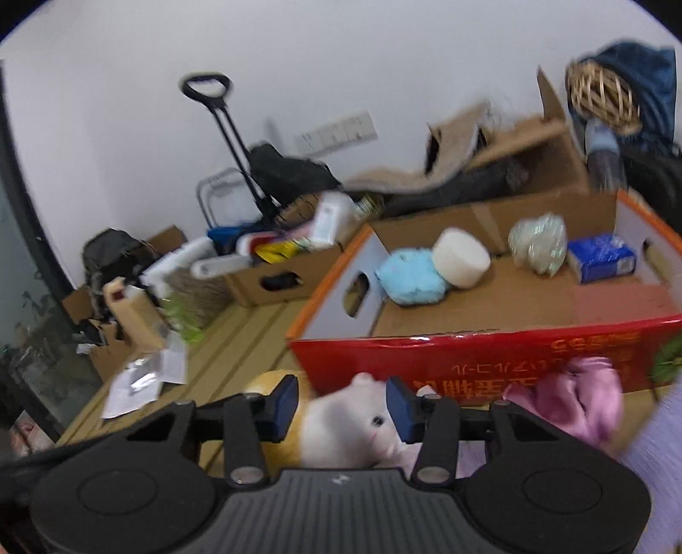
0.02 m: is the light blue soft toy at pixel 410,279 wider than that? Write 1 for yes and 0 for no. 1
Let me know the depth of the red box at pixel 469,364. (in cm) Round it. Roughly 18 cm from the viewpoint.
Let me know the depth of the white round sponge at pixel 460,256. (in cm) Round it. Somewhere near 30 cm.
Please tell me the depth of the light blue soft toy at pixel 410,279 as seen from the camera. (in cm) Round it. That's 32 cm.
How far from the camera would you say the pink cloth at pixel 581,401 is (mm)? Its depth is about 117 mm.
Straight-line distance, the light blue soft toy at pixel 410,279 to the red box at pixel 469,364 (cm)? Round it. It comes to 15 cm.
